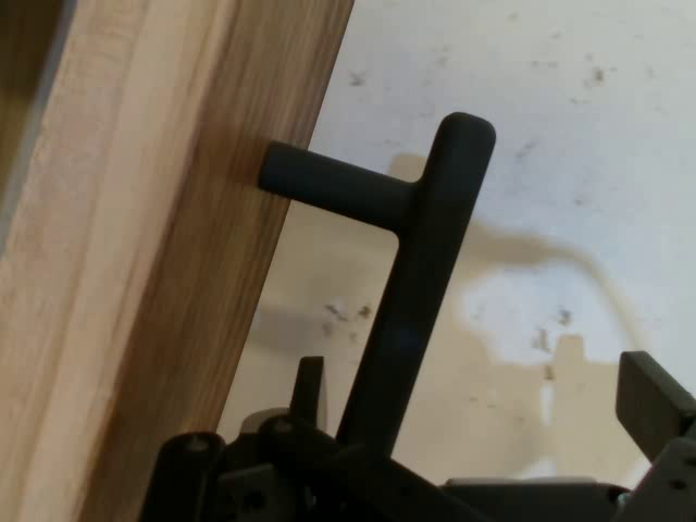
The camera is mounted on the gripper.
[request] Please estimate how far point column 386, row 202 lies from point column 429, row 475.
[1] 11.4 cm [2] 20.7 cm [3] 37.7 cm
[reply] 1
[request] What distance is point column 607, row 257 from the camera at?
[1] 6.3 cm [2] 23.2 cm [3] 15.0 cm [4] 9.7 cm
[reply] 2
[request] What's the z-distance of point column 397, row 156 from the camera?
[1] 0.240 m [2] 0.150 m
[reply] 1
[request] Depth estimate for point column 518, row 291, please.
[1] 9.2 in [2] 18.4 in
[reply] 1
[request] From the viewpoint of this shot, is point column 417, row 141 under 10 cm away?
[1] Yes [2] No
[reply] 2
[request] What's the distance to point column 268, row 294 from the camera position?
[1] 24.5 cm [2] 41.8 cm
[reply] 1
